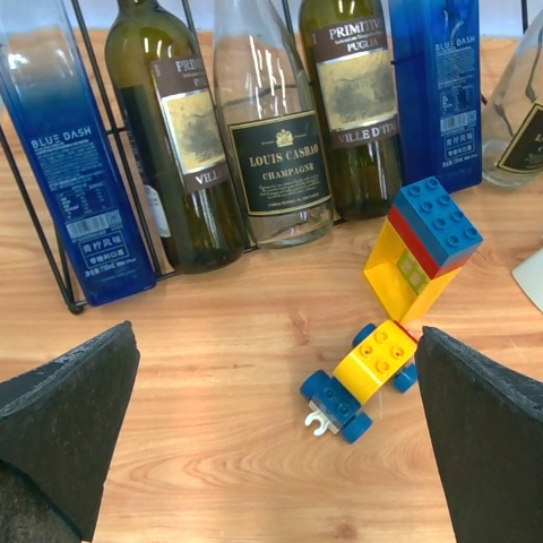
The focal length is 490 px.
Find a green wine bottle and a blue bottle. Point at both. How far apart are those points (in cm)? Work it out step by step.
Green wine bottle: pixel (156, 67), depth ≈ 36.5 cm
Blue bottle: pixel (23, 27), depth ≈ 33.3 cm
Difference in the image plane ≈ 8.6 cm
Depth difference = 36.5 - 33.3 = 3.2 cm
Straight-line distance = √(difference in the image plane² + depth difference²) = √(8.6² + 3.2²) = 9.2 cm
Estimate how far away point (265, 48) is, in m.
0.395
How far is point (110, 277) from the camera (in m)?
0.405
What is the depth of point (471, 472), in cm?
10.8
